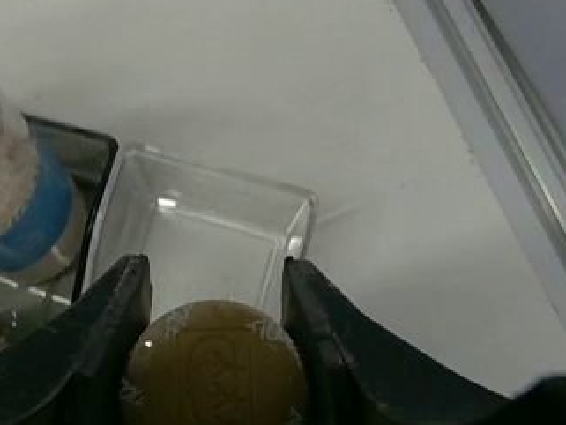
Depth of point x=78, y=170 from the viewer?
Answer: 28.5 cm
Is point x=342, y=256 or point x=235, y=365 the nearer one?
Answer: Point x=235, y=365
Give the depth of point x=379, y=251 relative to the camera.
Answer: 33.0 cm
